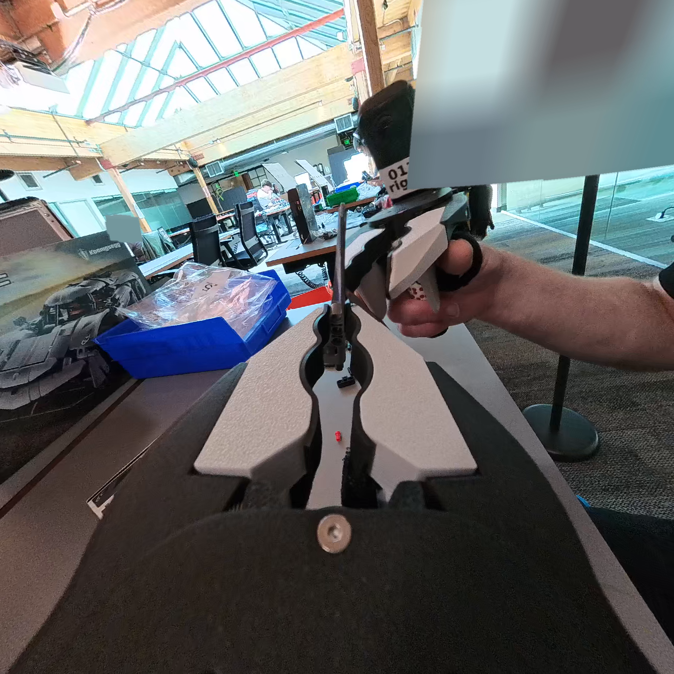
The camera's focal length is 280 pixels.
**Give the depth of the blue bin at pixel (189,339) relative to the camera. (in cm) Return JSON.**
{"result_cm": 45.2}

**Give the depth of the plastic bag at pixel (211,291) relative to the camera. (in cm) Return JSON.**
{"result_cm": 55.1}

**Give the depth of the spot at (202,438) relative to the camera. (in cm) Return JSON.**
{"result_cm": 7.0}

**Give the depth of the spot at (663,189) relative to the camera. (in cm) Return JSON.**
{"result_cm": 279.9}

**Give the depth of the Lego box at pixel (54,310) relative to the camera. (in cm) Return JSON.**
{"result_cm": 45.8}

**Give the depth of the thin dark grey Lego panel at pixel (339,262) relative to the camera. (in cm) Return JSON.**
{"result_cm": 12.6}

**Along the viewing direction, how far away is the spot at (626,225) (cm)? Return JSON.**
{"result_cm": 235.9}

